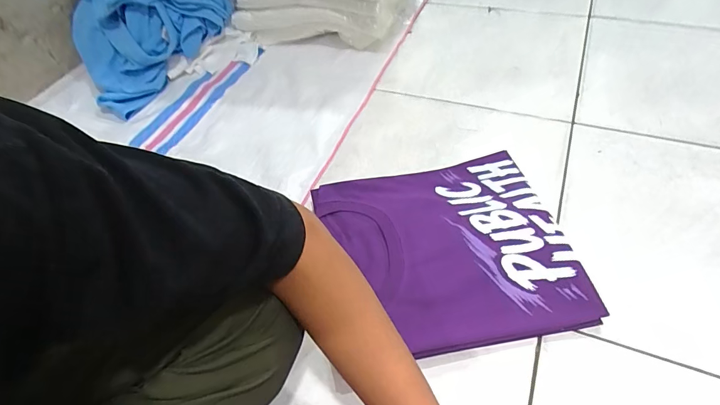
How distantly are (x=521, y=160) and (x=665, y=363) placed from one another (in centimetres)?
34.0

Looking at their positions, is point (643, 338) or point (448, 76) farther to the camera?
point (448, 76)

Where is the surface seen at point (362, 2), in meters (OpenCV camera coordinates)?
(0.005, -0.428, 0.848)

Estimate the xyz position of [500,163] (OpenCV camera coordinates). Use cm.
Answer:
(22.8, -6.4, 64.4)

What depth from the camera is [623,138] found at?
2.335ft

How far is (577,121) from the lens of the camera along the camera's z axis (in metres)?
0.74

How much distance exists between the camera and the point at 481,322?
49.3 centimetres

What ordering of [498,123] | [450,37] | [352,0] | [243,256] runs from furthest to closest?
[450,37] → [352,0] → [498,123] → [243,256]

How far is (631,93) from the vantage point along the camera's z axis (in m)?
0.79

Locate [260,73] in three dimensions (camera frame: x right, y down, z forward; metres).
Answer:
(-0.246, -0.321, 0.983)

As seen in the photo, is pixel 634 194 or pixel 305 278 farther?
pixel 634 194

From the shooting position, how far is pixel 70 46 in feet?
3.18

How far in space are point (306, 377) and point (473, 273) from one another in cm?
24.9

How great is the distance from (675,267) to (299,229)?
52.5cm

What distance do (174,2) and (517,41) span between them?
811 millimetres

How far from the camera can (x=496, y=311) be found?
0.49 m

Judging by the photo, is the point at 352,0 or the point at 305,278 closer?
the point at 305,278

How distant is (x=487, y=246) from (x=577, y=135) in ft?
1.13

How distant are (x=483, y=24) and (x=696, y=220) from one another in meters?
0.67

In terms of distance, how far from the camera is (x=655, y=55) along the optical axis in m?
0.89

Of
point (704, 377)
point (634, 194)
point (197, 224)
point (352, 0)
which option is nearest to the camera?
point (197, 224)

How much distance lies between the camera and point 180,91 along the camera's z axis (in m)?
1.01

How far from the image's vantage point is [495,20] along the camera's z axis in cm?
100.4
